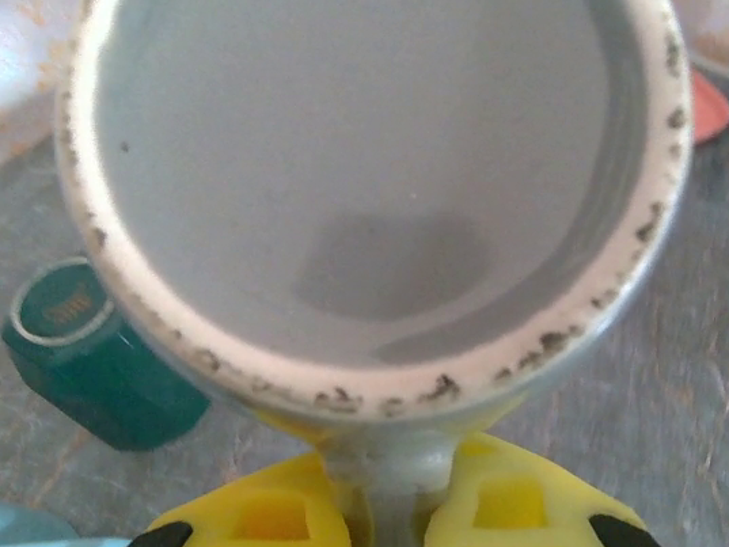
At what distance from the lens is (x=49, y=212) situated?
0.43 metres

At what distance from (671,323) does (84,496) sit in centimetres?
38.7

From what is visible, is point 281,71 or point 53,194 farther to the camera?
point 53,194

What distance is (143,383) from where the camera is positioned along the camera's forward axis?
0.897 ft

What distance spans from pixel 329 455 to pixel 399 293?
0.067ft

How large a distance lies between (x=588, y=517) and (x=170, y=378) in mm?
264

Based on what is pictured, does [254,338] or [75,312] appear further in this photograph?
[75,312]

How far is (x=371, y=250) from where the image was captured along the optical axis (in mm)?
61

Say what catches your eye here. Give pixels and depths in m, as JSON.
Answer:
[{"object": "dark green mug", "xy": [91, 352], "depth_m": 0.245}]

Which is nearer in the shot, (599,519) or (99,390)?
(599,519)

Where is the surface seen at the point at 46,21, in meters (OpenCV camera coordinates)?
(-0.260, -0.207, 0.437)

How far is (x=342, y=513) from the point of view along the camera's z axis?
0.226ft

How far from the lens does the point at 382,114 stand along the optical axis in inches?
2.47

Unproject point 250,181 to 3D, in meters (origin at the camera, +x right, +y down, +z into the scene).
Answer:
(-0.013, -0.011, 0.063)

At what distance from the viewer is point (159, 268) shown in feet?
0.18

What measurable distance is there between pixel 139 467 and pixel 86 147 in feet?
1.02

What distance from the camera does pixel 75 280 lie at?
0.26 meters

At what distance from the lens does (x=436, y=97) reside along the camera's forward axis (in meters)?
0.06
